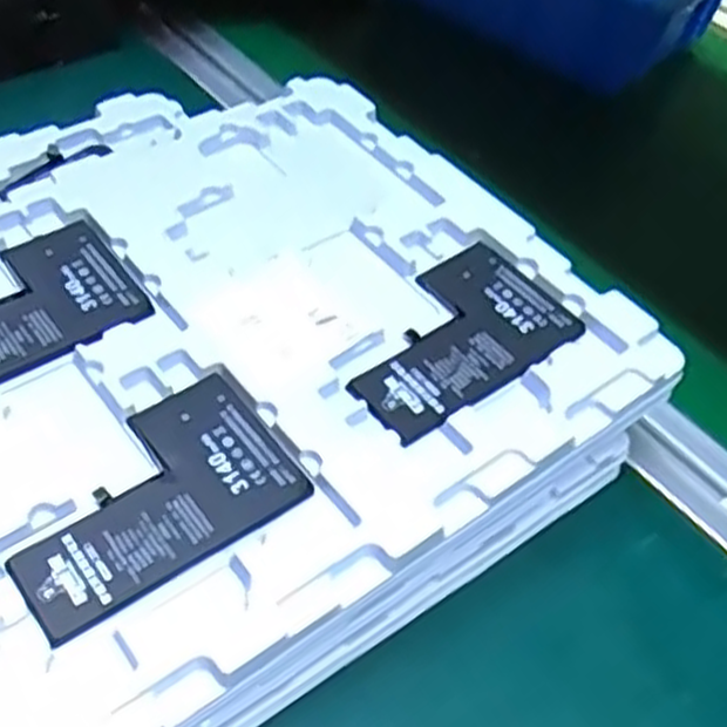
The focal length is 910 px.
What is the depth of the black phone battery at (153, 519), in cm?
29.1
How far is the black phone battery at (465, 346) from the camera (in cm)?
34.2
